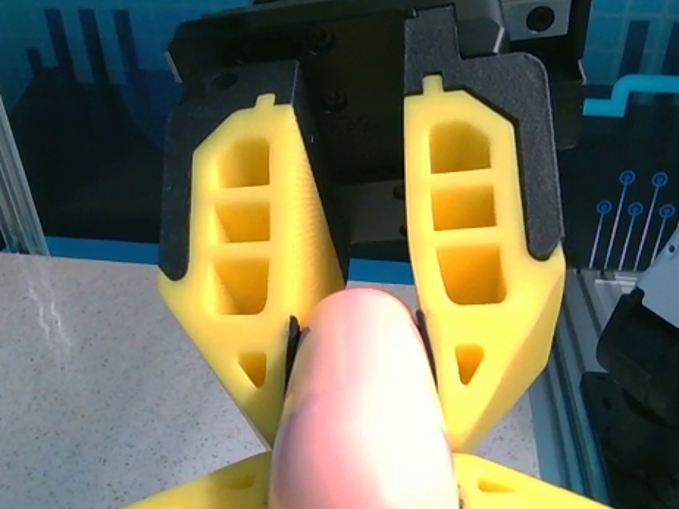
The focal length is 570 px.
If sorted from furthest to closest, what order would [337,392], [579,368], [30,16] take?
1. [30,16]
2. [579,368]
3. [337,392]

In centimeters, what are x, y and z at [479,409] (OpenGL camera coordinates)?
(2.2, -2.4, -8.7)

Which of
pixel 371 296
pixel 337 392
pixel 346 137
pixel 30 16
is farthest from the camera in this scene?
pixel 30 16

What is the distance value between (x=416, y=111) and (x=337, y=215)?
53 mm

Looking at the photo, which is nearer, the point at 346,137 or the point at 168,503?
the point at 168,503

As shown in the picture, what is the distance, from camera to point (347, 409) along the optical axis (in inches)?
2.40

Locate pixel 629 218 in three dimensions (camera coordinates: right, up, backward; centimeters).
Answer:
(35.2, 4.4, -68.0)

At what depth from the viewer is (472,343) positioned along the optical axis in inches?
3.51

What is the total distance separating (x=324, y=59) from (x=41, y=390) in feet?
1.756

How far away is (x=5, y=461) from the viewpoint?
0.473 meters

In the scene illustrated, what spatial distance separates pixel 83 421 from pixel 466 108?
20.14 inches

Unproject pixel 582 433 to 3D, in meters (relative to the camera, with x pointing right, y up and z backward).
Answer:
(0.212, -0.155, -0.483)

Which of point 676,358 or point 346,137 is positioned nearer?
point 346,137

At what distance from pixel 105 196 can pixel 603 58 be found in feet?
2.142

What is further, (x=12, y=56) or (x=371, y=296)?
(x=12, y=56)

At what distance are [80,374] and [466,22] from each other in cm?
56.1

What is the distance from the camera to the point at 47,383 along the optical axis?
1.831 feet

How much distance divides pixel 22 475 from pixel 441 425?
0.501 metres

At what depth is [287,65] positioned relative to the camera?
11.7 centimetres

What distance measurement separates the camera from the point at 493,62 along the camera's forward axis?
0.105 metres

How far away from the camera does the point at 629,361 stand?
391 mm

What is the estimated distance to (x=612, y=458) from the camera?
1.456ft

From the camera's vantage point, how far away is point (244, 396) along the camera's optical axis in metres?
0.094
